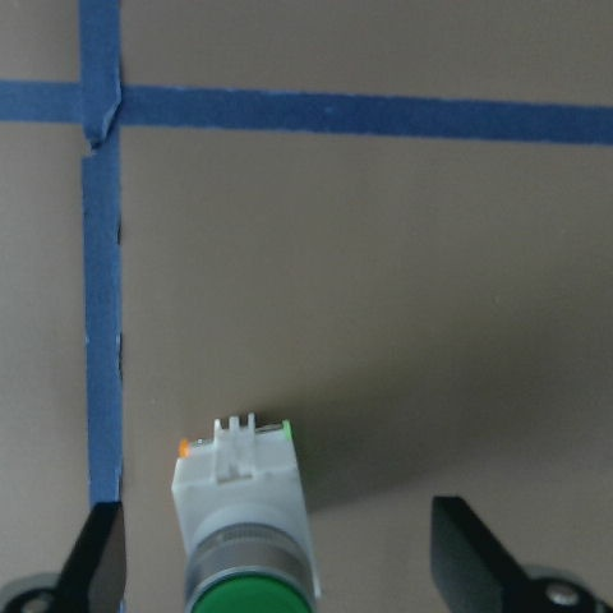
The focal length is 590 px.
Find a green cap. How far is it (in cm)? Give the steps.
Location: (252, 593)
Edge pixels: (203, 594), (298, 594)
Size in the image = 298 − 203 = 95 px
True size ≈ 1.9 cm
Distance = focal length × true size / size in the image = 590 × 1.9 / 95 = 11.8 cm
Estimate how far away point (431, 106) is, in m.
0.154
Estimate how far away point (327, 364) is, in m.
0.170
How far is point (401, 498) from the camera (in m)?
0.180
